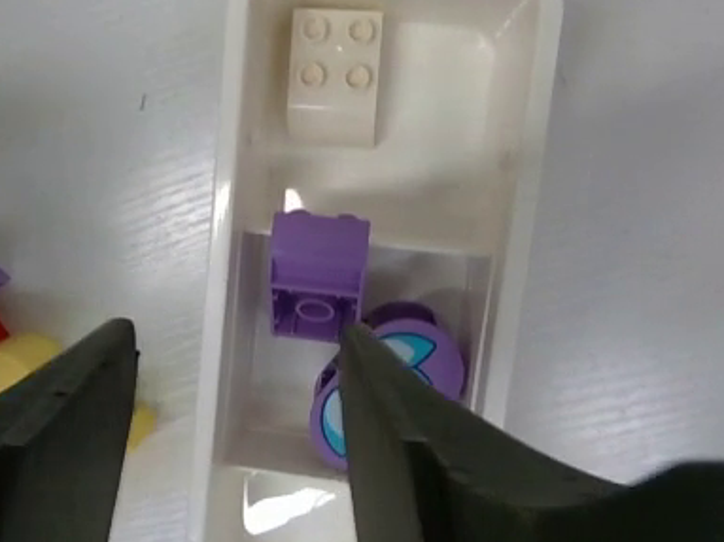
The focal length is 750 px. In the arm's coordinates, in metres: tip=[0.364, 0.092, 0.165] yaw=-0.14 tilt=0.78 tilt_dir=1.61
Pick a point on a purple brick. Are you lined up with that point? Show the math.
Purple brick: at (316, 254)
Spot straight below the gripper: (300, 273)
Gap right in the picture ~ 0.006 m
Gap up in the picture ~ 0.007 m
Picture right, in the arm's axes = (cos(yaw), sin(yaw)) = (cos(-0.14), sin(-0.14)) = (0.990, -0.140)
Picture up, in the arm's axes = (-sin(yaw), cos(yaw)) = (0.140, 0.990)
Move = gap right * picture right + gap up * picture up = 0.006 * (0.990, -0.140) + 0.007 * (0.140, 0.990) = (0.007, 0.006) m
Goal = tip + move = (0.364, 0.092) + (0.007, 0.006) = (0.371, 0.098) m
Length of the move = sqrt(0.007**2 + 0.006**2) = 0.009 m
Lined up (within 0.02 m)? 0.009 < 0.02, so yes
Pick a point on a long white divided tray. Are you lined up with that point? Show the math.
Long white divided tray: at (443, 187)
Spot straight below the gripper: (300, 273)
Gap right in the picture ~ 0.048 m
Gap up in the picture ~ 0.027 m
Picture right, in the arm's axes = (cos(yaw), sin(yaw)) = (cos(-0.14), sin(-0.14)) = (0.990, -0.140)
Picture up, in the arm's axes = (-sin(yaw), cos(yaw)) = (0.140, 0.990)
Move = gap right * picture right + gap up * picture up = 0.048 * (0.990, -0.140) + 0.027 * (0.140, 0.990) = (0.051, 0.020) m
Goal = tip + move = (0.364, 0.092) + (0.051, 0.020) = (0.415, 0.112) m
Length of the move = sqrt(0.051**2 + 0.020**2) = 0.055 m
Lined up (within 0.02 m)? 0.055 >= 0.02, so no
